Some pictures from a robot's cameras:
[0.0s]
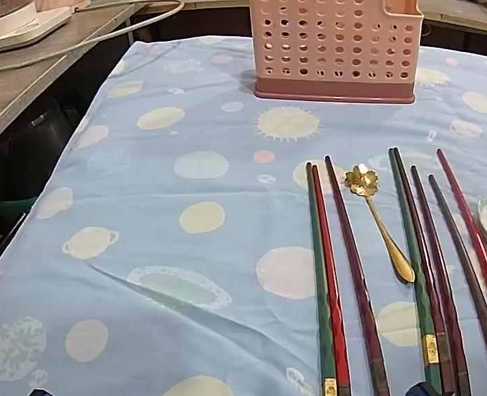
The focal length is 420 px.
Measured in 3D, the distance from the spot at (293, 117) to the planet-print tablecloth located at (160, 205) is 17.8 cm.
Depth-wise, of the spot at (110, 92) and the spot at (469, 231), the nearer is the spot at (469, 231).
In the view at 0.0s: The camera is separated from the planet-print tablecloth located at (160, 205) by 33.5 cm.
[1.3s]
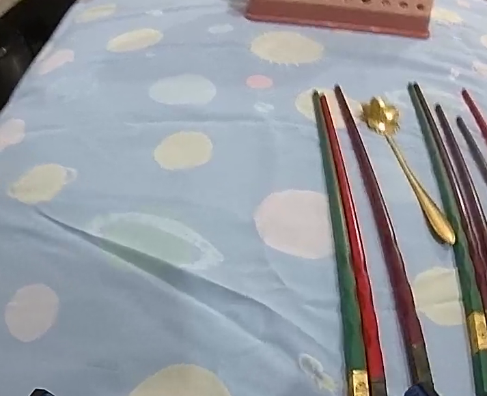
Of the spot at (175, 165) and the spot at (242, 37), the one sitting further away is the spot at (242, 37).
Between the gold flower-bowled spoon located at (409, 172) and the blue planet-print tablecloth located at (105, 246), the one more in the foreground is the blue planet-print tablecloth.
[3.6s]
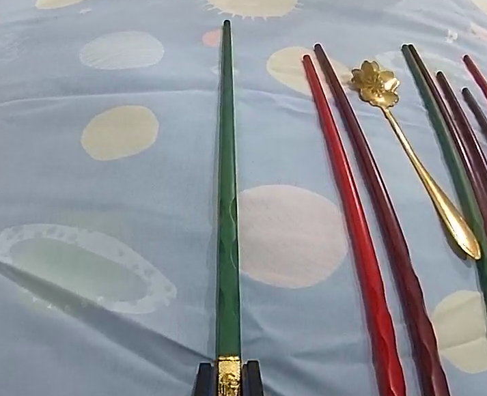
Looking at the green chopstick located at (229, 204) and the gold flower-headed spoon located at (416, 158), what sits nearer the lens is the green chopstick.
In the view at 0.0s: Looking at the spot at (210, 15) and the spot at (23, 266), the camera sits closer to the spot at (23, 266).
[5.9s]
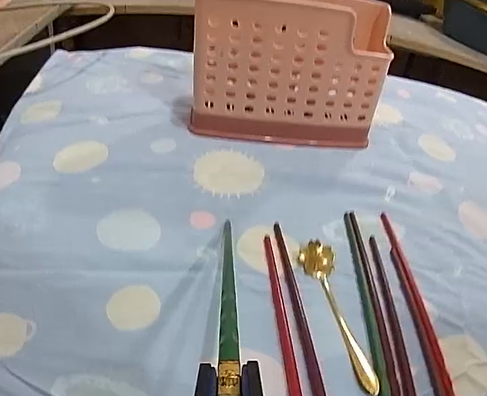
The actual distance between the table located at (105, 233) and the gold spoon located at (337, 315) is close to 17.7 cm.
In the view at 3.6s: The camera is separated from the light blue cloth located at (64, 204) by 15.6 cm.
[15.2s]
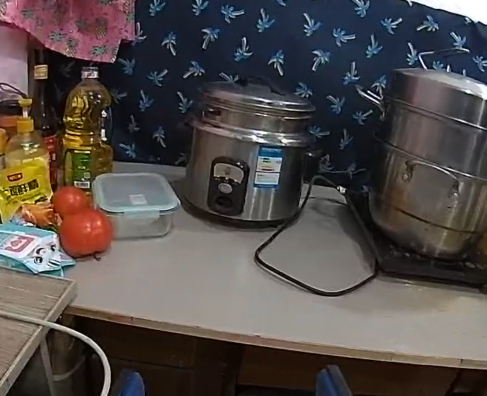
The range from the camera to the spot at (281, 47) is 96.0 cm.
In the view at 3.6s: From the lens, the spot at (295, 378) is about 12.1 cm away.
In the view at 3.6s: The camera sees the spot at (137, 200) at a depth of 15.9 cm.
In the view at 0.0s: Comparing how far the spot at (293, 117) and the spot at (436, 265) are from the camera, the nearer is the spot at (436, 265).
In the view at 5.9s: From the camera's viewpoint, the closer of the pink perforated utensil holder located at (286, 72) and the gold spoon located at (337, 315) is the gold spoon.
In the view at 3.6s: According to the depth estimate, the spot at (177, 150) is 17.6 cm from the camera.
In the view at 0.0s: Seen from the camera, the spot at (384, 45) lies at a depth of 41.4 cm.
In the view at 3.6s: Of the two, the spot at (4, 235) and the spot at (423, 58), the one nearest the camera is the spot at (4, 235).
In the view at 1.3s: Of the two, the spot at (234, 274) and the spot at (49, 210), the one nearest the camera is the spot at (234, 274).
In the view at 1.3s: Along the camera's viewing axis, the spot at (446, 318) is 17.4 cm out.
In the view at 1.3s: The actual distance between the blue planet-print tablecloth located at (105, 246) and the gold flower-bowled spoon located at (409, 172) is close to 17.8 cm.
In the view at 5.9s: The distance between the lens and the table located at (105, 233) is 30.1 cm.
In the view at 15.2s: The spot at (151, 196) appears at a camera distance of 74.7 cm.
